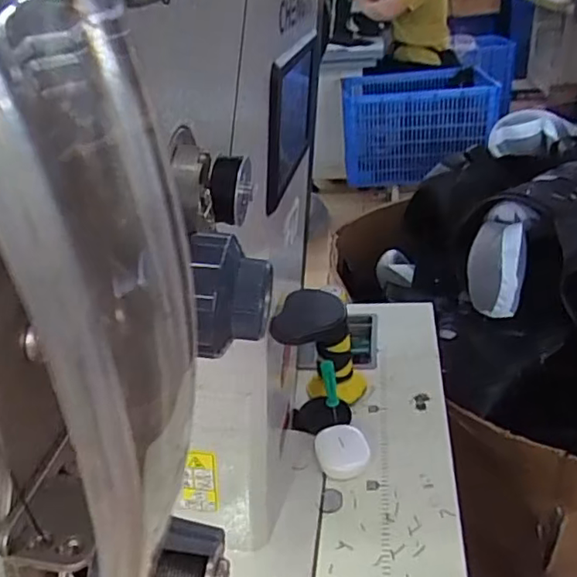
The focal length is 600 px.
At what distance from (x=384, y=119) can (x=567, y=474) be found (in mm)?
2216

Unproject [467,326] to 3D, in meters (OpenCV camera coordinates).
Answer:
(0.235, 0.050, 0.787)

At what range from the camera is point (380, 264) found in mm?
1110

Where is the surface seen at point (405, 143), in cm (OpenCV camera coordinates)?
(51.8, -64.1, 265.0)

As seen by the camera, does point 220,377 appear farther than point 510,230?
No

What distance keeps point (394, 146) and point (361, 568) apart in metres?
2.406

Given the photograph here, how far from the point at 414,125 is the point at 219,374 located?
241.6 cm

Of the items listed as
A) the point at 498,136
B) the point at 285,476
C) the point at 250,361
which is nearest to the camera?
the point at 250,361

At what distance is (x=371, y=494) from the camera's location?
1.695 ft

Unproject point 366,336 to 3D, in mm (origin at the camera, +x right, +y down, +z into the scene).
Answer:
(94, 57, 725)

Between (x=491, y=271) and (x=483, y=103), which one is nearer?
(x=491, y=271)

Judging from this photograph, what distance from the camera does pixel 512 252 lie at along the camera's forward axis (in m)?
0.717

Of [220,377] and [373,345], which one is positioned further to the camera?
[373,345]

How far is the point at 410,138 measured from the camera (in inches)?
103.70

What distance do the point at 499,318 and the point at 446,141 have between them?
2027 millimetres

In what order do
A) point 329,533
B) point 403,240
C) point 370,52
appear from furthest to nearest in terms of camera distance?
point 370,52
point 403,240
point 329,533

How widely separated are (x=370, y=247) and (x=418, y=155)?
66.55 inches

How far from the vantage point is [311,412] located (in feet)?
1.993

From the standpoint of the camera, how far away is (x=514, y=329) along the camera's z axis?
0.761m

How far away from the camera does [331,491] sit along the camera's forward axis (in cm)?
52.2

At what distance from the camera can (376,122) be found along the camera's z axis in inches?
103.75

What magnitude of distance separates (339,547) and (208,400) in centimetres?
17.8

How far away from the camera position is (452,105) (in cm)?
253.5
